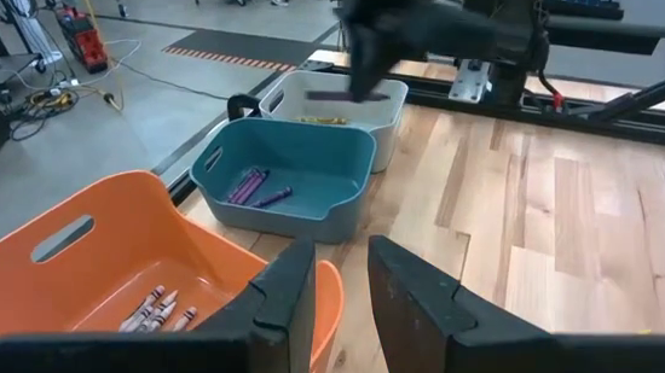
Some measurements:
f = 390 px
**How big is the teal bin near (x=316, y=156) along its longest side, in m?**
0.217 m

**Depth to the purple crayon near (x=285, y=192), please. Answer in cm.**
51.8 cm

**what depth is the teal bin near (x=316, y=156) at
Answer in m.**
0.531 m

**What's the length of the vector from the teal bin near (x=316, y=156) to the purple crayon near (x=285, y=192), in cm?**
6.4 cm

